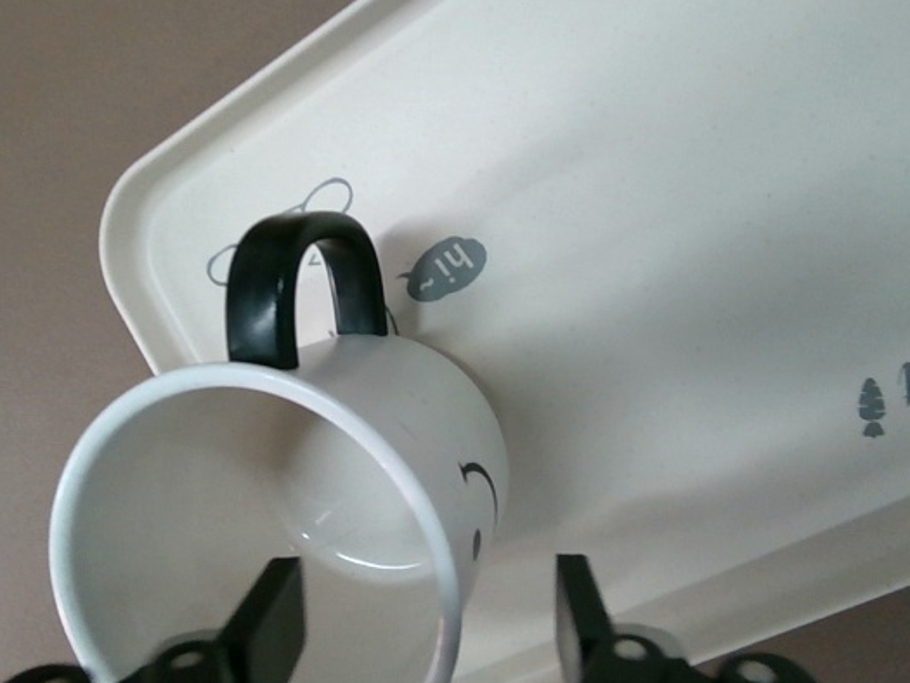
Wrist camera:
As a diptych made by cutting this image in two, which panel shows the cup at pixel (160, 536), right or left? Format: JSON
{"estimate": "left"}

To centre the tray at pixel (676, 170) in view, should the wrist camera pan left or right? Format: JSON
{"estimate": "right"}

